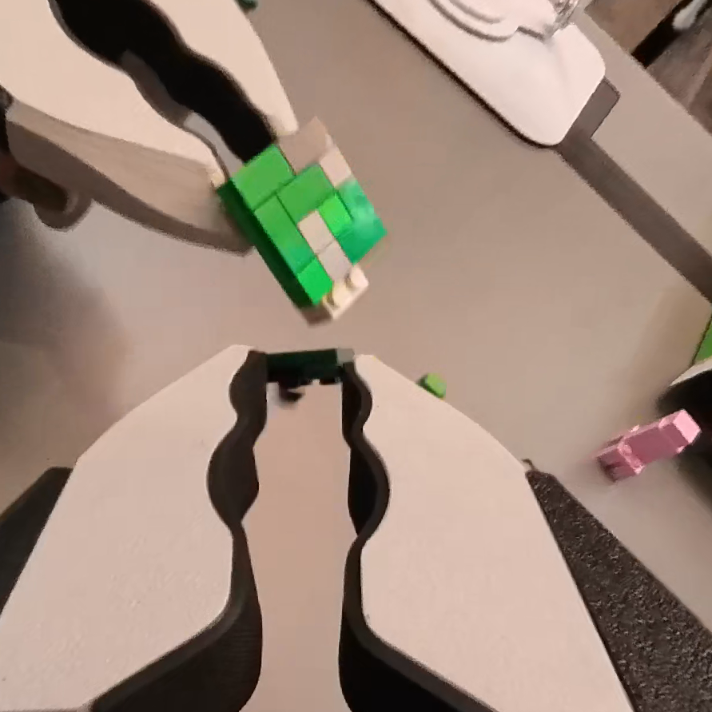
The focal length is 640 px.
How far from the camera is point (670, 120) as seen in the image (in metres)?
0.56

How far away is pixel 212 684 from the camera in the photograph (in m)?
0.07

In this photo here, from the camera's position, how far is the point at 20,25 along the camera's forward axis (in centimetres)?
13.5

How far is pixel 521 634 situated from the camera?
0.07m

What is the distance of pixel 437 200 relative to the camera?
366mm
